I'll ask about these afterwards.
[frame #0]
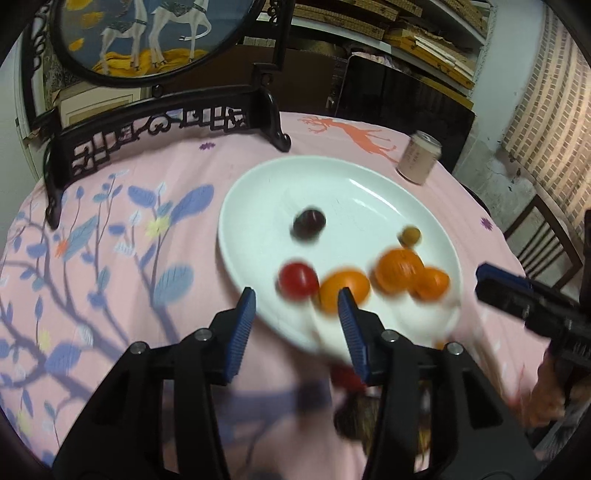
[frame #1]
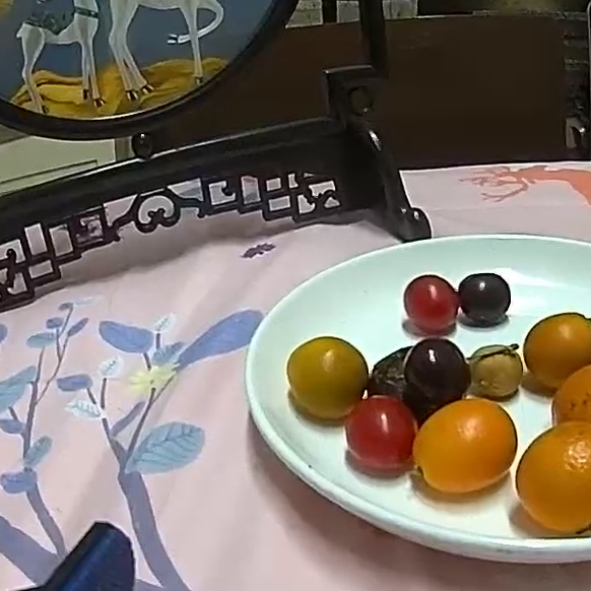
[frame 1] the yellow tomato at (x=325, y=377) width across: 1.4 in
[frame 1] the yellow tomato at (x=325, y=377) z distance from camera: 10.6 in
